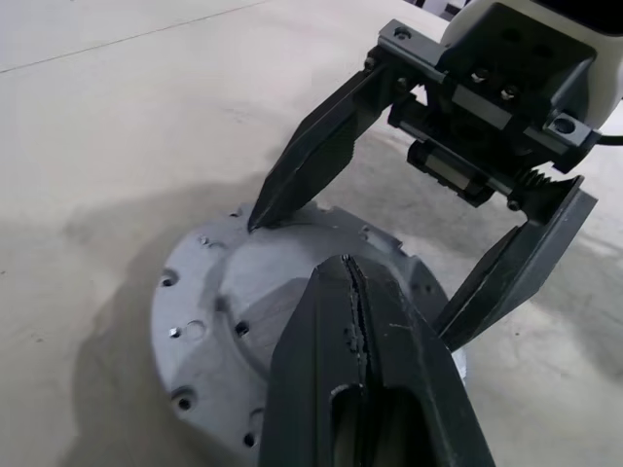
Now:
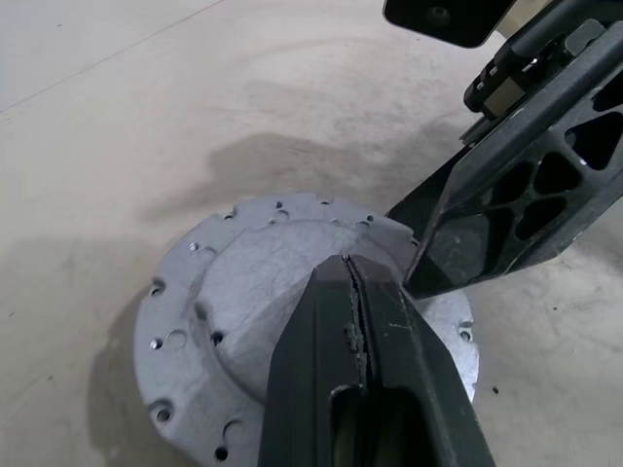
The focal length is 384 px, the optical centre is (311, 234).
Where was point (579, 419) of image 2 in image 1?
[534, 432]
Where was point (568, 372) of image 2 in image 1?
[526, 390]
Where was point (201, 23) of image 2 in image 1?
[214, 27]
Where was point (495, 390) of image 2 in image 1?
hidden
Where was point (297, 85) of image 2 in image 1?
[301, 100]
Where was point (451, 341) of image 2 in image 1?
hidden
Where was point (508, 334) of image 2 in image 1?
[478, 351]
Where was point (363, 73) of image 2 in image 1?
hidden
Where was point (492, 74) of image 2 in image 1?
moved
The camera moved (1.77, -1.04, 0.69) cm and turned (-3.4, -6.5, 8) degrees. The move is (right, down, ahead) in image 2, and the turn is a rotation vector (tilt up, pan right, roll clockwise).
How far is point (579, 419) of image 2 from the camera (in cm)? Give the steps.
In image 1: (534, 432)
Lens distortion: too large to triangulate
Depth ~ 13.1 cm
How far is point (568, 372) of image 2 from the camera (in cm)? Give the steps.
In image 1: (526, 390)
Lens distortion: small
Without the rotation = (526, 390) rotated by (3.4, 6.5, -8) degrees = (602, 339)
Shift in x = 602 - 568 = 34 px
Pixels from centre = 602 - 311 = 291 px
Depth = (focal length * move right - pixels from centre * move ahead) / shift = (384 * 1.77 - 291 * 0.69) / 34 = (679.68 - 200.79) / 34 = 478.89 / 34 = 14.1 cm
